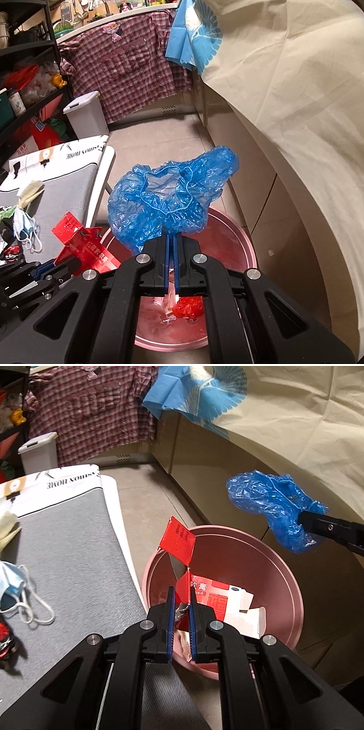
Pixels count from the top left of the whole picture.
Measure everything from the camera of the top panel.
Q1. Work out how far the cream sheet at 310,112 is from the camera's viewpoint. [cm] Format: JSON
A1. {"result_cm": 8.9}

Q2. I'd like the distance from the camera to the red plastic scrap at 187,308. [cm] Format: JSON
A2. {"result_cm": 31.5}

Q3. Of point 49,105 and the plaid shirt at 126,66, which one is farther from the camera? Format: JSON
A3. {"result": "plaid shirt at 126,66"}

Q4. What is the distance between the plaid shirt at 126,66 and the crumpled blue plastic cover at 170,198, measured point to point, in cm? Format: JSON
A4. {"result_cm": 107.8}

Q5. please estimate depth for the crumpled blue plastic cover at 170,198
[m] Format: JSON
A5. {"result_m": 0.130}

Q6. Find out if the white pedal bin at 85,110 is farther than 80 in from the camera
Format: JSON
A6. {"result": false}

